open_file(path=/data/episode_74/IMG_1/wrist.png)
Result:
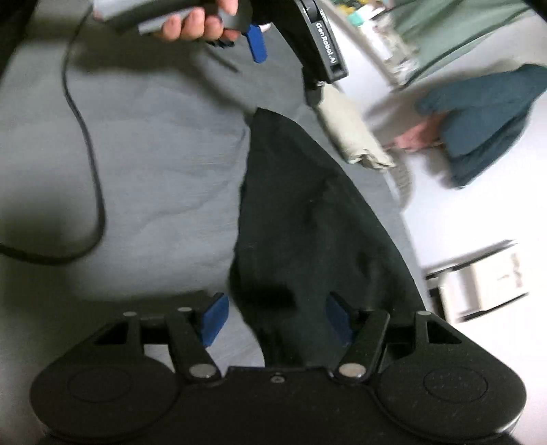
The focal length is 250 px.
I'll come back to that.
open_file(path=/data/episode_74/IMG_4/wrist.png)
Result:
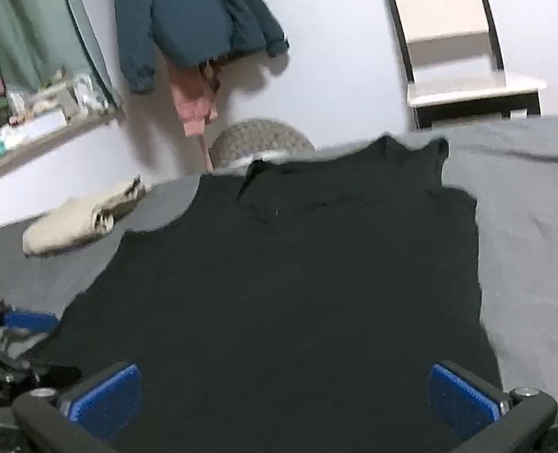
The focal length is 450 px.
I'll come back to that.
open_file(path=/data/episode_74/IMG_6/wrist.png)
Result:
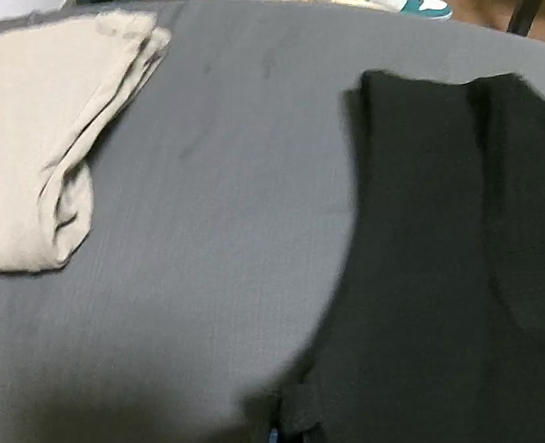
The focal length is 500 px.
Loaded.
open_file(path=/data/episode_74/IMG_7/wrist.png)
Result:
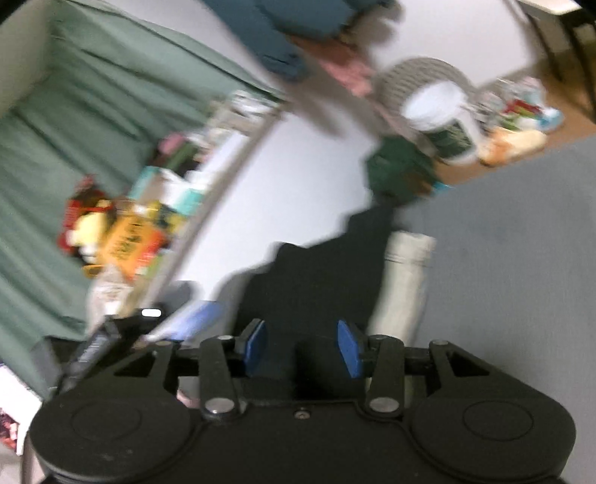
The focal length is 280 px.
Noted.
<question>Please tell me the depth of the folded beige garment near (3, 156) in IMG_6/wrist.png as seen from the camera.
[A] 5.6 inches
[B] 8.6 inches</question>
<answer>B</answer>
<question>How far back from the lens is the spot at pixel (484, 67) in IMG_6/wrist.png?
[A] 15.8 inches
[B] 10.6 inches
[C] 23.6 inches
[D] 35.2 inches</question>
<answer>B</answer>
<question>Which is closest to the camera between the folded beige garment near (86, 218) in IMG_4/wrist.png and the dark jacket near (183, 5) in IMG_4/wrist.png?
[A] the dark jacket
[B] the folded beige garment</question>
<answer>B</answer>
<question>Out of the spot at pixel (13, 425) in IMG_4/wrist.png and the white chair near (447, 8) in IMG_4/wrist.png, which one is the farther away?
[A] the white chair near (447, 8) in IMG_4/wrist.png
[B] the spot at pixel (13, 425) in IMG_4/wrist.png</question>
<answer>A</answer>
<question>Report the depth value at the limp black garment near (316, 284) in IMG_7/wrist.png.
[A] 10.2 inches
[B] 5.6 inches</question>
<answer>A</answer>
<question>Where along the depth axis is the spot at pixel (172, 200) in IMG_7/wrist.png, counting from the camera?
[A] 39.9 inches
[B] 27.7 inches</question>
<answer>B</answer>
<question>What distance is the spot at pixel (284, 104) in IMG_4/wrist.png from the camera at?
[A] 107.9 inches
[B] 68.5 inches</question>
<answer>B</answer>
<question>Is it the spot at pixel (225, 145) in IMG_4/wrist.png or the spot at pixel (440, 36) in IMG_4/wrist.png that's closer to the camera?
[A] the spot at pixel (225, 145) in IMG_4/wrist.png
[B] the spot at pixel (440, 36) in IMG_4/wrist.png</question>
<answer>B</answer>
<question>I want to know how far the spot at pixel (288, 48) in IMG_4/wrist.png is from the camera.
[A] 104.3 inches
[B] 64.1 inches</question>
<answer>B</answer>
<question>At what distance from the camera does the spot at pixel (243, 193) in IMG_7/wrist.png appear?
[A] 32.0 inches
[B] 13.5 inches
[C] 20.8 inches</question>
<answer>A</answer>
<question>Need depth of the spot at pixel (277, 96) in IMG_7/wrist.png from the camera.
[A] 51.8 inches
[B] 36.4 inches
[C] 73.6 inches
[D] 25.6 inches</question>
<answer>B</answer>
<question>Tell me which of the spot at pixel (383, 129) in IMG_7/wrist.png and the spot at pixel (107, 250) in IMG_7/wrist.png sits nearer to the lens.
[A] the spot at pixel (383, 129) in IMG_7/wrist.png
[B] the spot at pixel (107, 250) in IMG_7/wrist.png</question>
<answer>B</answer>
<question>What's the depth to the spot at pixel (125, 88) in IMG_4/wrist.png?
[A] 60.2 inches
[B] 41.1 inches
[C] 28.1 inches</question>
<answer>A</answer>
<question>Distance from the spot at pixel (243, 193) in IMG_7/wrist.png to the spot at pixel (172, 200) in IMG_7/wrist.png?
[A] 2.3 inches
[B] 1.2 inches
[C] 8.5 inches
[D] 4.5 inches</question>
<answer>C</answer>
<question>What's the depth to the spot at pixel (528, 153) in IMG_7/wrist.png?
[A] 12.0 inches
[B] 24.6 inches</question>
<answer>B</answer>
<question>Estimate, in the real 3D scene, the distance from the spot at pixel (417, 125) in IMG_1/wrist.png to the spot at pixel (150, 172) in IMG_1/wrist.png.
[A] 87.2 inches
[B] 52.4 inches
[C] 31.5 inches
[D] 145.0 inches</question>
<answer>B</answer>
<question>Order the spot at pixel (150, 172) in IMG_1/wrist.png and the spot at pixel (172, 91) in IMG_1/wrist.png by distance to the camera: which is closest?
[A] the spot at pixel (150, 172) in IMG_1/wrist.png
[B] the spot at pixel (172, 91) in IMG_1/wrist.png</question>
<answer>A</answer>
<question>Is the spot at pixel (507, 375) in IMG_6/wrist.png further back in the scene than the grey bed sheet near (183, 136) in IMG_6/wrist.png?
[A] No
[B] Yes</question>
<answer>A</answer>
